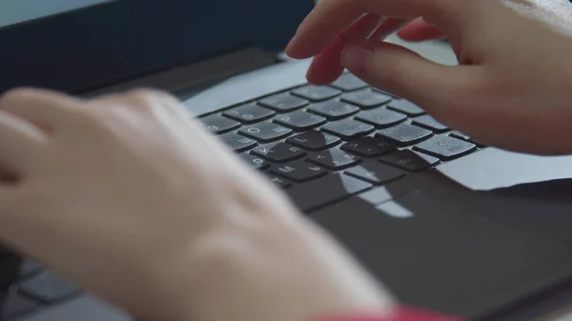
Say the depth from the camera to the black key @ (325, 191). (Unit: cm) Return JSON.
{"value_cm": 41.0}
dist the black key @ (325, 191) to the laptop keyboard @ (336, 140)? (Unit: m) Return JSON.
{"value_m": 0.046}
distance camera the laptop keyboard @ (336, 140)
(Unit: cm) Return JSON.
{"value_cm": 45.2}
